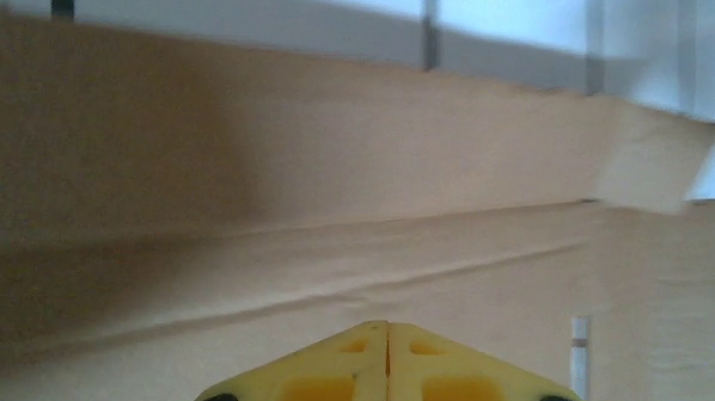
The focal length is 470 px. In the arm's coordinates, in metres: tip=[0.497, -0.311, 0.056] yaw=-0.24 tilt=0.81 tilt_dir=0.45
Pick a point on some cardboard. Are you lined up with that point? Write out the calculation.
Cardboard: at (309, 170)
Spot straight below the gripper: (289, 303)
Gap right in the picture ≈ 0.003 m
Gap up in the picture ≈ 0.036 m
Picture right, in the arm's axes = (cos(yaw), sin(yaw)) = (cos(-0.24), sin(-0.24)) = (0.971, -0.238)
Picture up, in the arm's axes = (-sin(yaw), cos(yaw)) = (0.238, 0.971)
Move = gap right * picture right + gap up * picture up = 0.003 * (0.971, -0.238) + 0.036 * (0.238, 0.971) = (0.011, 0.034) m
Target = tip + move = (0.497, -0.311) + (0.011, 0.034) = (0.508, -0.277) m
Distance to move = sqrt(0.011^2 + 0.034^2) = 0.036 m
Lined up (within 0.02 m)? 0.036 >= 0.02, so no
